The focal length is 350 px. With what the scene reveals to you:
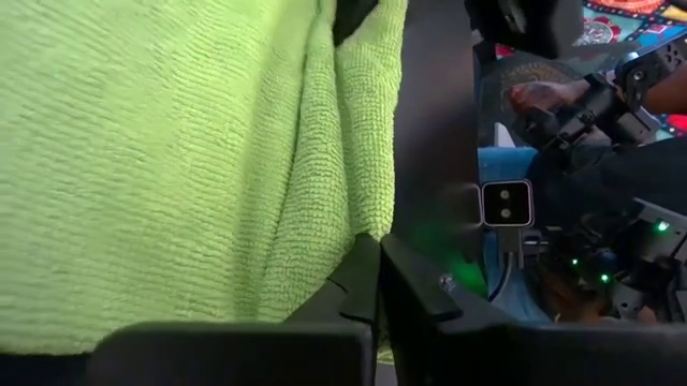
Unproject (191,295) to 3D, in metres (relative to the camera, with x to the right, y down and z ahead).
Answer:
(-0.042, 0.027, 0.093)

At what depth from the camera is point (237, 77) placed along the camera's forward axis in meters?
0.11

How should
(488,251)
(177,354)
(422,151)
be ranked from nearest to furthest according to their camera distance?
(177,354) < (422,151) < (488,251)

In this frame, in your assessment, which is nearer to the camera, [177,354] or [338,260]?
[177,354]

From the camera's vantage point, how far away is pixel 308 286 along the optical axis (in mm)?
100

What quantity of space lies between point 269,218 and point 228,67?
1.94 inches

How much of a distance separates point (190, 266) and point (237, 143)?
1.56 inches

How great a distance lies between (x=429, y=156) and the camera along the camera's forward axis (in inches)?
9.50

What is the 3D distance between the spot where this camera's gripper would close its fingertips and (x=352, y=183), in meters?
0.02

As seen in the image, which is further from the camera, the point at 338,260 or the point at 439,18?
the point at 439,18

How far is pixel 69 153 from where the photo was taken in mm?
75

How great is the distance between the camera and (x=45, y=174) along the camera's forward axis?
7.1 cm

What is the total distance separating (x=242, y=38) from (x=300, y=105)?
0.095 feet

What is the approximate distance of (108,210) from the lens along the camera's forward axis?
0.08 metres

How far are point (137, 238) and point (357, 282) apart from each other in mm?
55

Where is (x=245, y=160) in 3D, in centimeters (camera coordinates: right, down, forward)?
(-3.2, -1.1, 11.0)

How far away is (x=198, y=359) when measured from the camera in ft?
0.12

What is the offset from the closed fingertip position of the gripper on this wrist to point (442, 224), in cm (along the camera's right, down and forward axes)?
(6.1, 0.2, 14.7)

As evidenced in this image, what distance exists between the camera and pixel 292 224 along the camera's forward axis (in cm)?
10.5

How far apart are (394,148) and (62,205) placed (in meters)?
0.15

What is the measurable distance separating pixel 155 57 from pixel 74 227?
0.157 feet

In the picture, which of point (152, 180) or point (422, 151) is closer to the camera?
point (152, 180)

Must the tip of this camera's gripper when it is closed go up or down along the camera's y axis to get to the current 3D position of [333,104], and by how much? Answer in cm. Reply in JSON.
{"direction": "up", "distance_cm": 5.1}

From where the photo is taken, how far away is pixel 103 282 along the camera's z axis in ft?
0.26

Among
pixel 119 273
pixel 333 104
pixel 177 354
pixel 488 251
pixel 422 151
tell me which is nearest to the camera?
pixel 177 354

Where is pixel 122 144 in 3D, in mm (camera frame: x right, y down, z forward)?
(-54, -13, 83)

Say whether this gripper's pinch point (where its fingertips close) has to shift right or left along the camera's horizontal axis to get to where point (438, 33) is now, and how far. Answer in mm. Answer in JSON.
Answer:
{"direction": "right", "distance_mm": 62}
